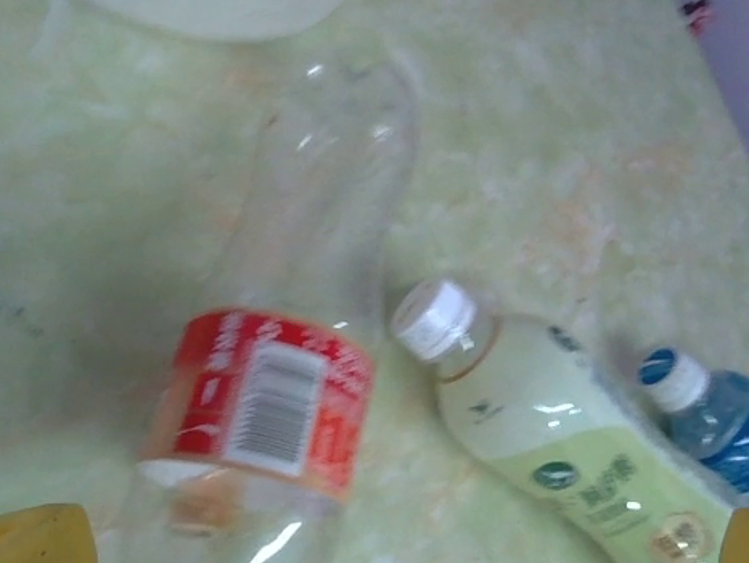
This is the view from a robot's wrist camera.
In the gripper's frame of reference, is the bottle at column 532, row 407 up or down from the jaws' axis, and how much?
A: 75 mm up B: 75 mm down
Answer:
B
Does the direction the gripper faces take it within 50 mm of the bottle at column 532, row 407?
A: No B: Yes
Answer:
A
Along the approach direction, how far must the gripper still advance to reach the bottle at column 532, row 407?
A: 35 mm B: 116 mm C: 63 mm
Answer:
B
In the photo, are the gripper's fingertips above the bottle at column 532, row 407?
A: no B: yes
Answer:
A
